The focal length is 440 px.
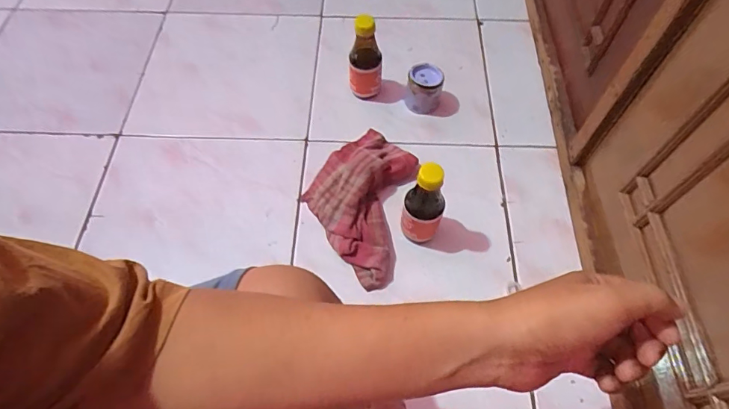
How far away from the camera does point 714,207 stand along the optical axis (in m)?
0.607

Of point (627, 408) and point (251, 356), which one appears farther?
point (627, 408)

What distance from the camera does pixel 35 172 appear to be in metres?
0.743

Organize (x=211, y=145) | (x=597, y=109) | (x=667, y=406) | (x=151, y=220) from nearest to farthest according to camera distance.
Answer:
(x=667, y=406) → (x=597, y=109) → (x=151, y=220) → (x=211, y=145)

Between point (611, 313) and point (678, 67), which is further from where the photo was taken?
point (678, 67)

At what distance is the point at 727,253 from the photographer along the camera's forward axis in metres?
0.619

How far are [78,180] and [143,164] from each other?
11.8cm

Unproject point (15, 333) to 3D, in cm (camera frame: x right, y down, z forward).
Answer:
(-18.3, 6.8, 23.0)

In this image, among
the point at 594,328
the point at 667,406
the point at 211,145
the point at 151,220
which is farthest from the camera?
the point at 211,145

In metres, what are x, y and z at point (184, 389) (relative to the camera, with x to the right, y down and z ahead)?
(-0.114, 0.117, 0.278)

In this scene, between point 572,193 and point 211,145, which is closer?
point 572,193

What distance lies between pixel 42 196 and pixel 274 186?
402 mm

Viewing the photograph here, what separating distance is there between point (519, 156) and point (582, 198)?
116mm

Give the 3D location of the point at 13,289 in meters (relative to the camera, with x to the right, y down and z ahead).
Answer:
(-0.187, 0.045, 0.233)

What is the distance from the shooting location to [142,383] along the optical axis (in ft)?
0.895

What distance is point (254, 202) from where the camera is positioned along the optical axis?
2.099ft

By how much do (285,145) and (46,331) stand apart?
1.640ft

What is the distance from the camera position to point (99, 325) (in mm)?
267

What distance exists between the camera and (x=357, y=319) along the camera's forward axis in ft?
0.953

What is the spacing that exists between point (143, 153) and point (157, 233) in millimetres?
169

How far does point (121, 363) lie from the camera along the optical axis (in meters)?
0.269

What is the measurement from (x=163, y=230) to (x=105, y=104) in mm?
329

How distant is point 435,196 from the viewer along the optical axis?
1.713ft
